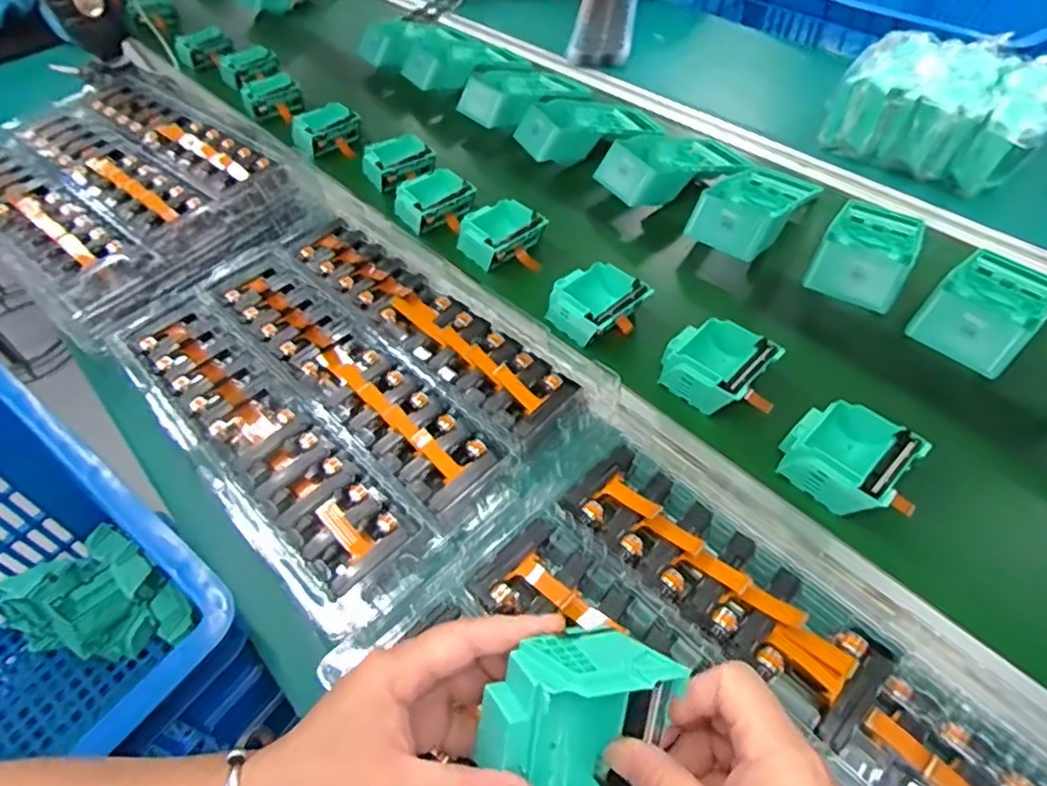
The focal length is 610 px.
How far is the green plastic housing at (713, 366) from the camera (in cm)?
51.5
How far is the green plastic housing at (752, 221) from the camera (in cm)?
66.1
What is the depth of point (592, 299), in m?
0.546
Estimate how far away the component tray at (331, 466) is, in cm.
50.8
